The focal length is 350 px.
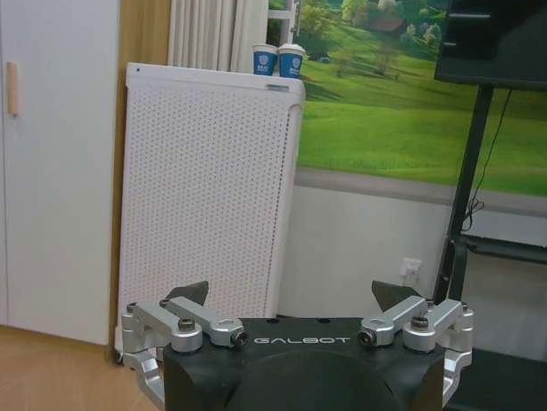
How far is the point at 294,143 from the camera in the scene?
3.538 ft

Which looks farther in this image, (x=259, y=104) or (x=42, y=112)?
(x=42, y=112)

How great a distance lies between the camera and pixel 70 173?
1162 mm

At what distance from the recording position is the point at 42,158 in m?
1.166

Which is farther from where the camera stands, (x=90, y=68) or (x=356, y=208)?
(x=356, y=208)

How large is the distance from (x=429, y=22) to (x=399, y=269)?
1.029 meters

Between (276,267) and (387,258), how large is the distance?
65.0 centimetres

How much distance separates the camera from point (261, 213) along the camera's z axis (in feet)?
3.627

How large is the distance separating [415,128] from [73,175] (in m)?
1.314

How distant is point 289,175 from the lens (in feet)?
3.626

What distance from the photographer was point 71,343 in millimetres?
1313

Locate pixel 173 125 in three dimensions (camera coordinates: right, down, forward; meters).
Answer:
(-0.317, -0.253, 1.099)

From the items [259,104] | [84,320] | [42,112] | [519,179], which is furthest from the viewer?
[519,179]

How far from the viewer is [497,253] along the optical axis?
47.01 inches

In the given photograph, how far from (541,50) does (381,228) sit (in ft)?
2.716

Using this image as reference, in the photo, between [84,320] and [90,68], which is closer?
[90,68]

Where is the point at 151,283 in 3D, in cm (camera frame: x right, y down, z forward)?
(-42.2, 26.8, 120.3)

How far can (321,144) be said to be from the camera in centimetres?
151.5

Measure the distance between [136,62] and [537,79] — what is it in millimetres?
1332

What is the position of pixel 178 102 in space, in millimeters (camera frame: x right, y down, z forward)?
(-297, -322, 1085)

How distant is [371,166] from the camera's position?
59.05 inches

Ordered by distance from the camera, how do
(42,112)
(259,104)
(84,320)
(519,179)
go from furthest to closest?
1. (519,179)
2. (84,320)
3. (42,112)
4. (259,104)

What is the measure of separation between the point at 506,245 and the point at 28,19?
1.827 meters
